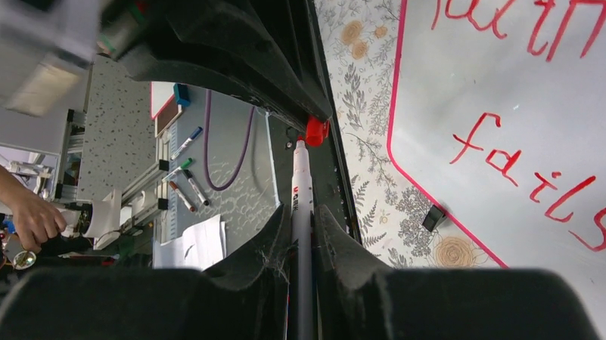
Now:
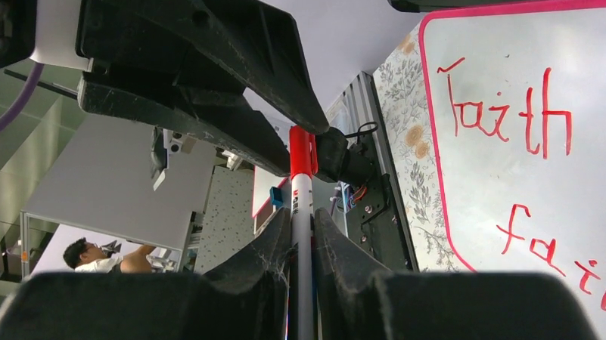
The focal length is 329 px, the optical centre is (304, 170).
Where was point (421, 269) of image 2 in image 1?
[351, 177]
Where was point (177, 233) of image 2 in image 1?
[51, 136]
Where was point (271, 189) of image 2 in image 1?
[176, 86]
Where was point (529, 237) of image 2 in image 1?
[490, 148]
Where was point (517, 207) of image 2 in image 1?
[487, 116]
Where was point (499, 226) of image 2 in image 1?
[456, 135]
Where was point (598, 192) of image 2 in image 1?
[599, 102]
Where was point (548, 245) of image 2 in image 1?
[510, 156]
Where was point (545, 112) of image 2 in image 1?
[575, 0]
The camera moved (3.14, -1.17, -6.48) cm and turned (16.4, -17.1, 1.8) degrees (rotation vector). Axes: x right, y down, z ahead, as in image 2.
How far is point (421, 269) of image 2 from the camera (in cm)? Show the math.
In image 1: (351, 177)
Lens distortion: small
Corrected for the turn = (351, 177) rotated by (-16.4, 17.1, -1.8) degrees = (467, 277)
Shift in x = 467 - 421 = 46 px
Pixels from centre = 467 - 304 = 163 px
Depth = (focal length * move right - pixels from centre * move ahead) / shift = (329 * 3.14 - 163 * (-6.48)) / 46 = (1033.06 - (-1056.24)) / 46 = 2089.3 / 46 = 45.4 cm
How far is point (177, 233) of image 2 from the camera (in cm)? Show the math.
In image 1: (51, 136)
Lens distortion: small
Corrected for the turn = (51, 136) rotated by (-16.4, 17.1, -1.8) degrees = (180, 235)
Shift in x = 180 - 177 = 3 px, too small to triangulate
Depth by eye ≈ 241.0 cm
